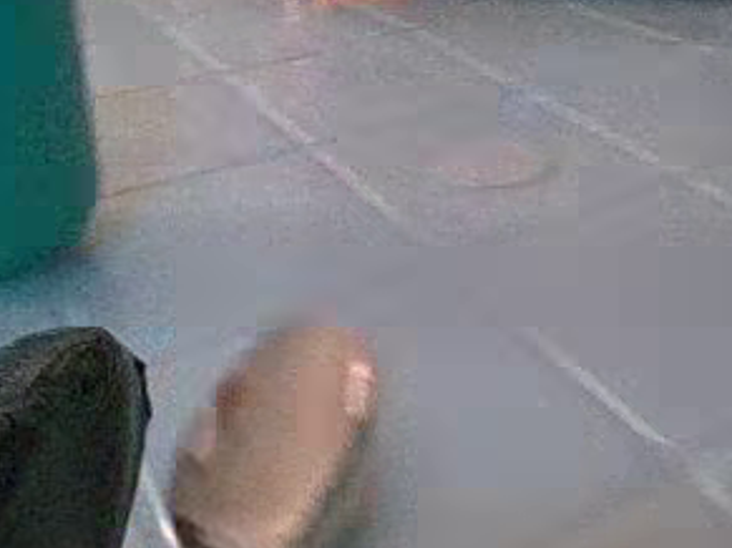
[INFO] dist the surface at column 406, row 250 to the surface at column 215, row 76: 19.9 centimeters
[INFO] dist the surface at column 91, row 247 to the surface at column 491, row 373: 13.6 centimeters
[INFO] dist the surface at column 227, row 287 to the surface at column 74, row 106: 6.2 centimeters
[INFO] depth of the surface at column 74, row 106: 27.8 centimeters
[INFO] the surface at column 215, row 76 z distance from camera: 47.0 centimeters
